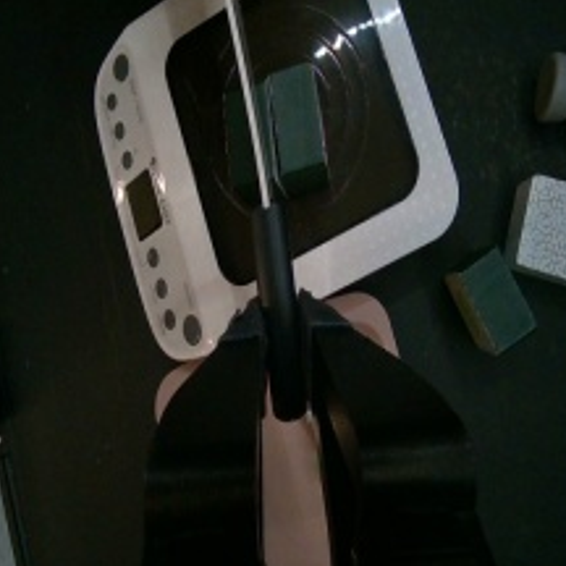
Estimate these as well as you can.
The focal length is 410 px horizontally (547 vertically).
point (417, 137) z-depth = 21.1 cm
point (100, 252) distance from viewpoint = 26.3 cm
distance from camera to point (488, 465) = 22.7 cm
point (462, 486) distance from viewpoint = 7.4 cm
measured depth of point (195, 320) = 22.0 cm
